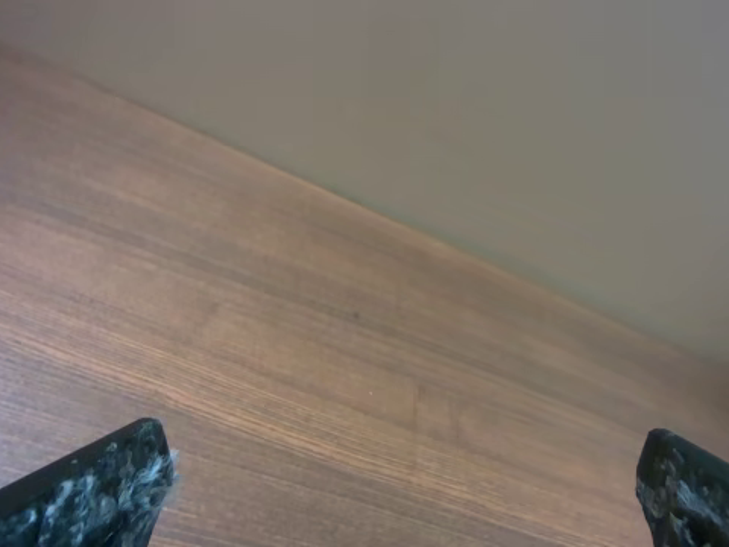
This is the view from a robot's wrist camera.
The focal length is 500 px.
The spot at pixel (90, 274) lies at roughly thirty-five centimetres from the camera.
The spot at pixel (154, 517) sits ten centimetres from the camera.
Relative to the camera, the spot at pixel (498, 78) sits at a depth of fifty-four centimetres.
The straight-line distance between the spot at pixel (154, 517) and the spot at pixel (503, 515) is twenty-eight centimetres.
